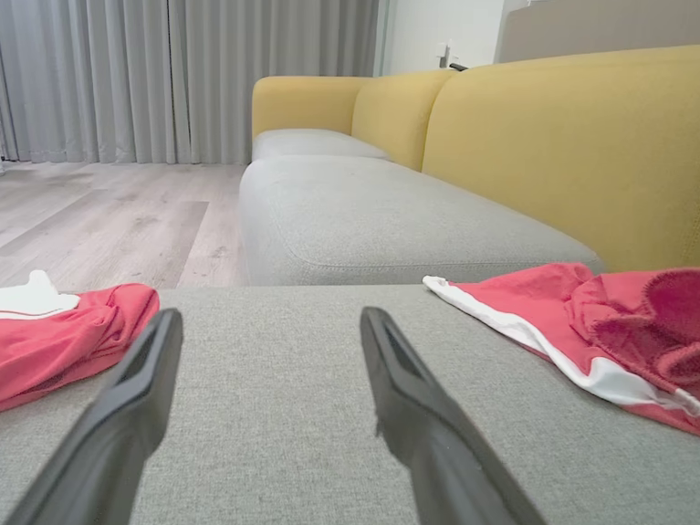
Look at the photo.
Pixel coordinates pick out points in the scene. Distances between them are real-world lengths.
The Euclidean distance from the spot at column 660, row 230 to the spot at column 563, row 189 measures 23.6 cm.
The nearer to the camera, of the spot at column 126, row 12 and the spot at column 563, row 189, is the spot at column 563, row 189.
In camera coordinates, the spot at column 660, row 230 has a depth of 79.0 cm.
